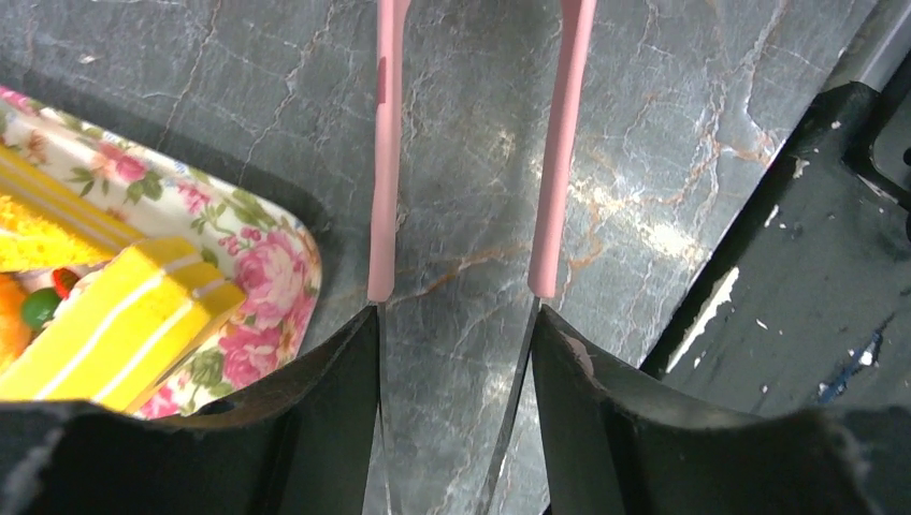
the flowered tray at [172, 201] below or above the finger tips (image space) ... above
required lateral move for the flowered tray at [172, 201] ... left
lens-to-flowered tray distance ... 160 mm
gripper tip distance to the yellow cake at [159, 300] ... 89 mm
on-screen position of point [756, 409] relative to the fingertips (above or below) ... below
